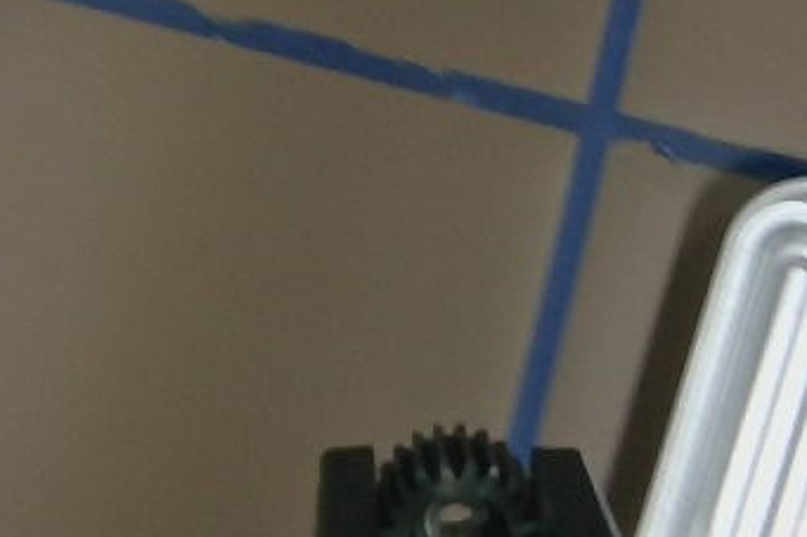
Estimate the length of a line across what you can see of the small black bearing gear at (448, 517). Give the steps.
Real size: about 1.9 cm
Opposite edges: (379, 528), (529, 505)
Size in the image = sqrt((529 - 379)^2 + (528 - 505)^2) = 152 px
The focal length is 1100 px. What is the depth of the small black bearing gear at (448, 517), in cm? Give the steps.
Distance from the camera = focal length * real size / size in the image = 1100 * 1.9 / 152 = 13.8 cm
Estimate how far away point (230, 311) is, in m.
0.35
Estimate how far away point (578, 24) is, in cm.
34.8
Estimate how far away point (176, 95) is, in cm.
35.0
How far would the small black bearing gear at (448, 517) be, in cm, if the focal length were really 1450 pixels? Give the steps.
Distance from the camera = focal length * real size / size in the image = 1450 * 1.9 / 152 = 18.1 cm
